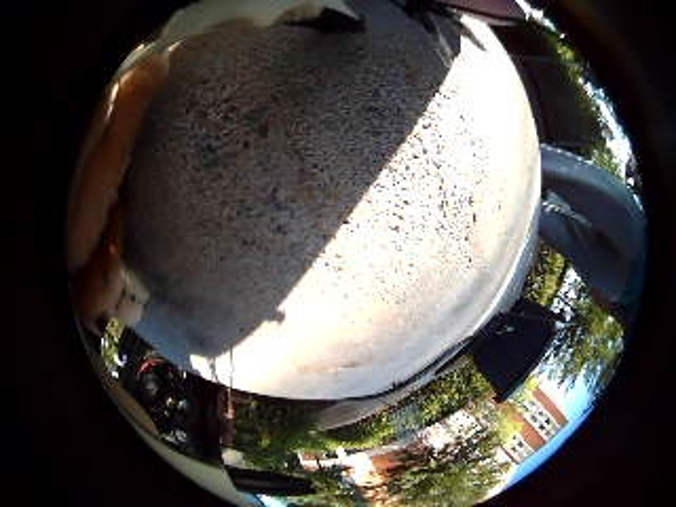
Prompt: quick q: the spot at pixel (250, 106) farther from cam than the spot at pixel (277, 263)?
Response: No.

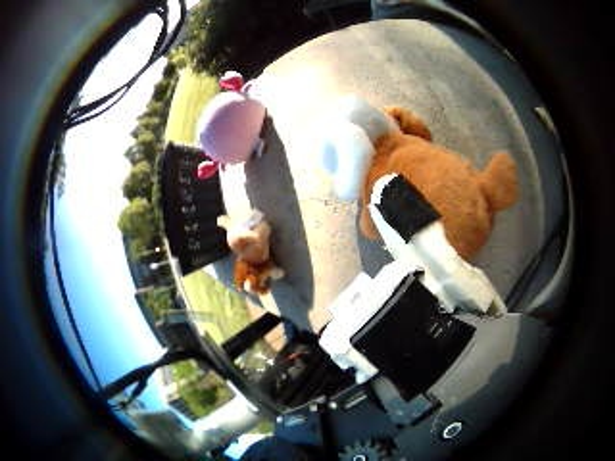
Prompt: quick q: the spot at pixel (237, 189) farther from cam than the spot at pixel (283, 164)?
Response: Yes.

